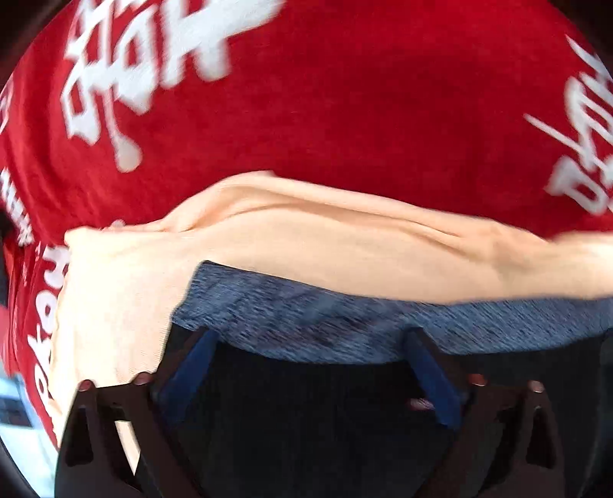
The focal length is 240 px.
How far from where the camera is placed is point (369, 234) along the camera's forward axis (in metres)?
0.121

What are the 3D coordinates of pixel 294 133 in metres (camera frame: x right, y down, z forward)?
(-0.005, -0.056, 0.093)

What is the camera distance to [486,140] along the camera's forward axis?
0.243 feet

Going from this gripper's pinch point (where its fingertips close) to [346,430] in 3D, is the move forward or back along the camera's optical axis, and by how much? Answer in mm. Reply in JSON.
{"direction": "back", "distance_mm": 40}

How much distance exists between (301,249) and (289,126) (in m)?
0.062

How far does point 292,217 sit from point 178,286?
0.082m

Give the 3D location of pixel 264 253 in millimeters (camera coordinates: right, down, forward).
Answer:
(-23, -4, 125)

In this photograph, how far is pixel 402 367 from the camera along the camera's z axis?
10.3cm

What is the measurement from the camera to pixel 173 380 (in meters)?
0.071

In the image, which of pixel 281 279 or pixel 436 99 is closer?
pixel 436 99

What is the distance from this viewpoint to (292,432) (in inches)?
3.59

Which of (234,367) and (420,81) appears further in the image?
(234,367)

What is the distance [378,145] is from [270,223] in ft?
0.231

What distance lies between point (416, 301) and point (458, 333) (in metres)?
0.029

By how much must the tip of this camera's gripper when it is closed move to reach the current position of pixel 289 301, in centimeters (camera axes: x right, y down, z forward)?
(-0.8, -1.4, -1.6)

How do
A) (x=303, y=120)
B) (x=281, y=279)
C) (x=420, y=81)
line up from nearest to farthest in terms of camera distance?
(x=420, y=81) < (x=303, y=120) < (x=281, y=279)

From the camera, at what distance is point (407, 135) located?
0.085 m

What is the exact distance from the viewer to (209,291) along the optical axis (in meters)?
0.119

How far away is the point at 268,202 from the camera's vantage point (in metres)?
0.125

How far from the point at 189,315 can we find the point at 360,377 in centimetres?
9.6

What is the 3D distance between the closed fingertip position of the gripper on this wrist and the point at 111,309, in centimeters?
15.5

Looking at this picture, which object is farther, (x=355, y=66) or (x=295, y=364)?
(x=295, y=364)

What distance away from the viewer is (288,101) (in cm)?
8.0

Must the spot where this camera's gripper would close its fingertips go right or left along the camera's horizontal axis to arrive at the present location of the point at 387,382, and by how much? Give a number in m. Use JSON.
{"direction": "right", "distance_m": 0.041}

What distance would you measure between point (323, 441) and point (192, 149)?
0.158 metres

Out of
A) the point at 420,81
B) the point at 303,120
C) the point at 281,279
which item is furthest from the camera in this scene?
the point at 281,279

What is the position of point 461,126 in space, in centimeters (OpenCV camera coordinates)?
(6.7, -5.8, 7.4)
